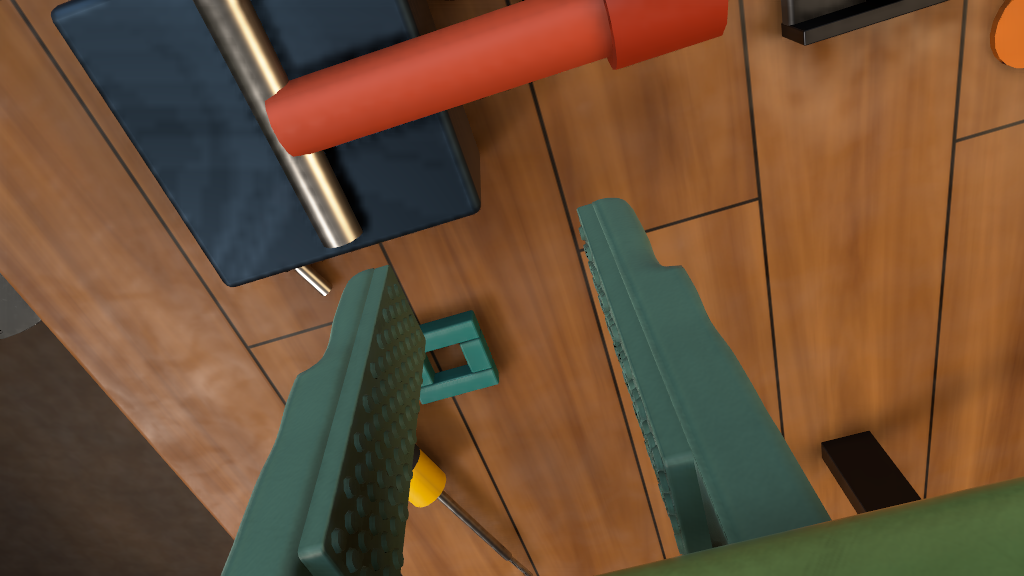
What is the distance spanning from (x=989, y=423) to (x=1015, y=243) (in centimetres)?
17.8

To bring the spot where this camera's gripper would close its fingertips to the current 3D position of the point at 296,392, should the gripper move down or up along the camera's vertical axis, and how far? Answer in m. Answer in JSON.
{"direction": "down", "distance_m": 0.025}

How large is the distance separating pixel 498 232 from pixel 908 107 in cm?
25.7

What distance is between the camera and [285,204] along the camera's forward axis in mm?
294

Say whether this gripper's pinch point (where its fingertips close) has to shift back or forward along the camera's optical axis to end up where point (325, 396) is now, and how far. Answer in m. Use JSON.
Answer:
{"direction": "back", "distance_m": 0.049}

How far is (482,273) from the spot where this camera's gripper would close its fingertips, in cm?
26.7

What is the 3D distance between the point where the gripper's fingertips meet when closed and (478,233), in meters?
0.25

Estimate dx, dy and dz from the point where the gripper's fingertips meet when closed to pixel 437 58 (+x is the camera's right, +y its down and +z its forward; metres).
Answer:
(-0.026, -0.085, 0.105)

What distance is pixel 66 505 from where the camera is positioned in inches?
60.08

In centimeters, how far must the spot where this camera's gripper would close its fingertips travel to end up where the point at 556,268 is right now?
27.0

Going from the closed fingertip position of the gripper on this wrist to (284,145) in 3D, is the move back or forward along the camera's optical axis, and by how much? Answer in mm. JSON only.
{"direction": "forward", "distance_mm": 119}

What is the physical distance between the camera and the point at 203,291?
1.339ft

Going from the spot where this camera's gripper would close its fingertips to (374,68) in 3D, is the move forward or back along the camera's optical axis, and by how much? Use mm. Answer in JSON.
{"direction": "forward", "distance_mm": 108}

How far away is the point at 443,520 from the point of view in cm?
54.1

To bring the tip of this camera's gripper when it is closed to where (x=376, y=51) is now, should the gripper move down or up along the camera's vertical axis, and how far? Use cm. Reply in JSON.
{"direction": "up", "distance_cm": 9.1}

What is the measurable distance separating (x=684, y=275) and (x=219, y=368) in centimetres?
42.3

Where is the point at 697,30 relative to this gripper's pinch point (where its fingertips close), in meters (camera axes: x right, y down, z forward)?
(0.078, -0.094, 0.100)

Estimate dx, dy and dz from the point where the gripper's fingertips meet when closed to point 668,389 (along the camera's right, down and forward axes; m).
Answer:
(0.023, 0.021, -0.069)

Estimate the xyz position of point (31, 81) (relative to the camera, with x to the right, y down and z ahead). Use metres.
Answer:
(-0.260, -0.112, 0.334)

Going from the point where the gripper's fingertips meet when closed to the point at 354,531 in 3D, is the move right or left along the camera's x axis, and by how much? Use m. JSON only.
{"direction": "left", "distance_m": 0.017}
